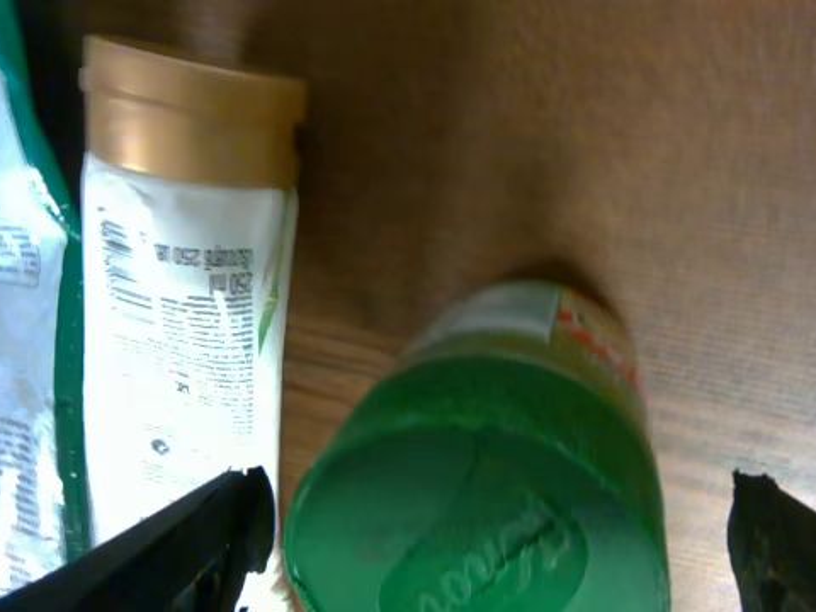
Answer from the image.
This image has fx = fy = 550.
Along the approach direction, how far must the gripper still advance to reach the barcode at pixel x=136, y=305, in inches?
2.0 in
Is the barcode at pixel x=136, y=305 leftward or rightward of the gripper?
left
